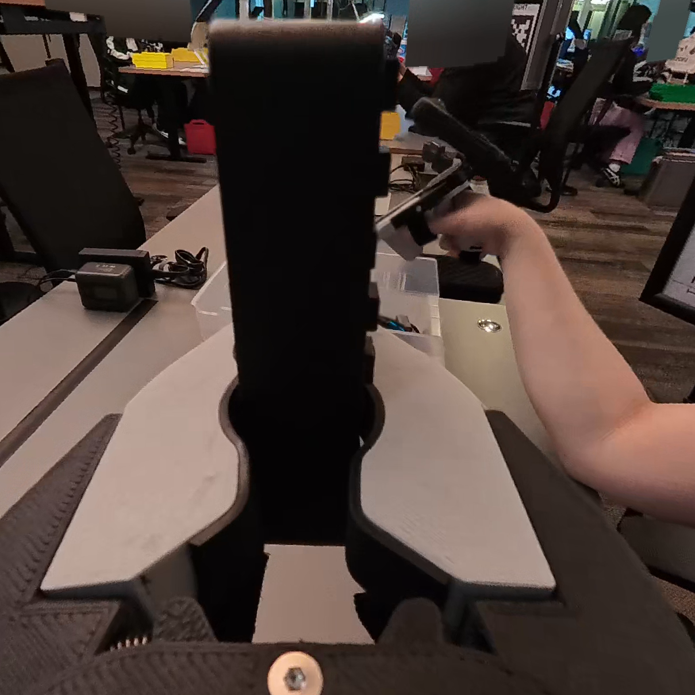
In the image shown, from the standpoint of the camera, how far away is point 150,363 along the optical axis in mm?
577

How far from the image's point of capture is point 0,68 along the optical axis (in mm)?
2789

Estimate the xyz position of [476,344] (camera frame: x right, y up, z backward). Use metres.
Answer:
(0.181, 0.003, -0.686)

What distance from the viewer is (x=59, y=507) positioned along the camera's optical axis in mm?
69

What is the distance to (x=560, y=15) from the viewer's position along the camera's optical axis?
1641 mm

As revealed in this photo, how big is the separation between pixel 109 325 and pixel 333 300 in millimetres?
660

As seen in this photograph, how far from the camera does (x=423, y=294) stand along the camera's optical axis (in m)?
0.68

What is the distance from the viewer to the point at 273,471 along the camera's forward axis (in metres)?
0.10

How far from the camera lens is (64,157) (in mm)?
963

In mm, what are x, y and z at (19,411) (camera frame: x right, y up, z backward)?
(-365, -72, -481)

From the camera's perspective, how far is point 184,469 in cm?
7.8

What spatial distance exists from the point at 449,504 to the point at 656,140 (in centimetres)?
511.8

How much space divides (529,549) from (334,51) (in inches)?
2.92

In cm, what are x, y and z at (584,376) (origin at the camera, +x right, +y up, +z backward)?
(21.5, -2.8, -44.7)

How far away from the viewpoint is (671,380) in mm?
1910
